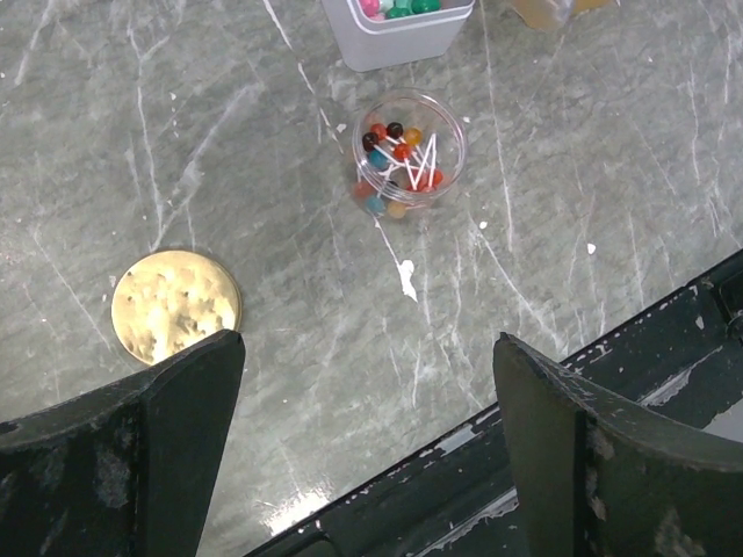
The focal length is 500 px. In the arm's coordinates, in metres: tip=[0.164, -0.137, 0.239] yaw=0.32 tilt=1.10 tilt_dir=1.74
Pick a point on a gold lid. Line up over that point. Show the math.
Gold lid: at (174, 304)
Where the gripper would land: (291, 360)
Offset right in the image ~ -0.082 m
Offset up in the image ~ 0.037 m
Image right, in the arm's axes = (cos(yaw), sin(yaw)) = (cos(0.32), sin(0.32)) = (0.949, 0.315)
Image up, in the arm's axes = (-sin(yaw), cos(yaw)) = (-0.315, 0.949)
Move = offset right * image right + offset up * image up = -0.082 * (0.949, 0.315) + 0.037 * (-0.315, 0.949) = (-0.089, 0.009) m
New position = tip + move = (0.164, -0.137) + (-0.089, 0.009) = (0.075, -0.128) m
Distance to move = sqrt((-0.089)**2 + 0.009**2) = 0.089 m
Lined up to begin with (within 0.02 m)? 0.089 >= 0.02, so no
